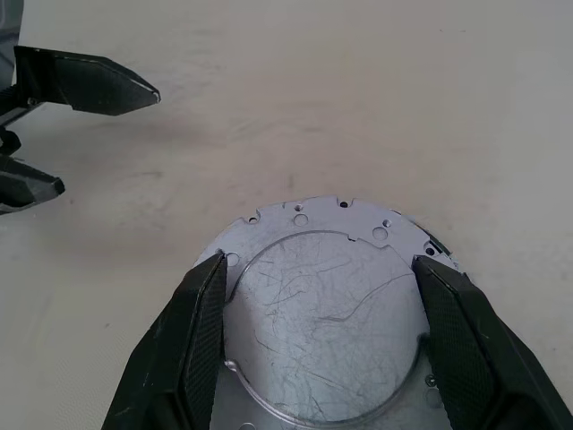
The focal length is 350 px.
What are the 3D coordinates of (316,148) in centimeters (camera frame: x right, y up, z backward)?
(1.8, 3.5, -18.6)

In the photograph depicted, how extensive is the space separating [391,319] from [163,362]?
0.189 feet

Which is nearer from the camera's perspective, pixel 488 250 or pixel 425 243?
pixel 425 243

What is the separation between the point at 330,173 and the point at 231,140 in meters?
0.06

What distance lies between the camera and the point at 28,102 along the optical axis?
0.18m

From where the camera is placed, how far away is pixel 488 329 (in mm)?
71

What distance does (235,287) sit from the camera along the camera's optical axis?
104 millimetres

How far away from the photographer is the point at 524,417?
0.06 metres

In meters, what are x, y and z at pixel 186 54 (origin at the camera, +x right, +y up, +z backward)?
(-0.068, 0.114, -0.251)

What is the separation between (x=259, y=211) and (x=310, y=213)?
0.056 ft

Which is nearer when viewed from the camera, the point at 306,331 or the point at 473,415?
the point at 473,415

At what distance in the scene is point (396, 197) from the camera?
0.16 meters

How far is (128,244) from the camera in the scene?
16.1 cm

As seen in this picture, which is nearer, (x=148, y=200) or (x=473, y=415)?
(x=473, y=415)

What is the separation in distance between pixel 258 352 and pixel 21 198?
104 millimetres

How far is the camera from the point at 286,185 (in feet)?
0.57

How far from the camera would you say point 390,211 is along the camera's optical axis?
11.5cm
